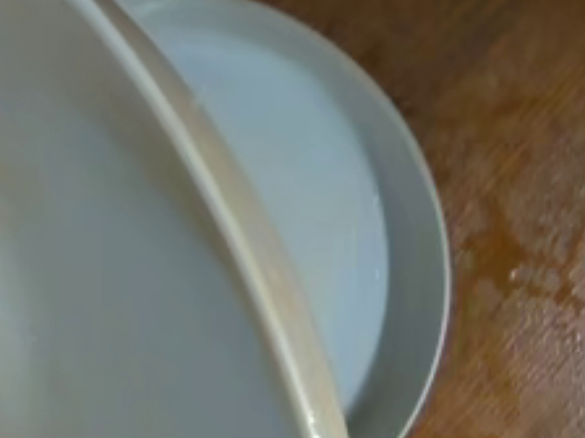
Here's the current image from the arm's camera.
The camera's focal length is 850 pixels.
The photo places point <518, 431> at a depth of 11.5 inches.
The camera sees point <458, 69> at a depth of 11.7 inches.
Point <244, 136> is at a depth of 11.5 inches.
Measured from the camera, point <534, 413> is 11.5 inches away.
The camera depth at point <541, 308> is 11.6 inches.
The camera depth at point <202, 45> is 11.4 inches.
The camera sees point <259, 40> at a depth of 11.4 inches.
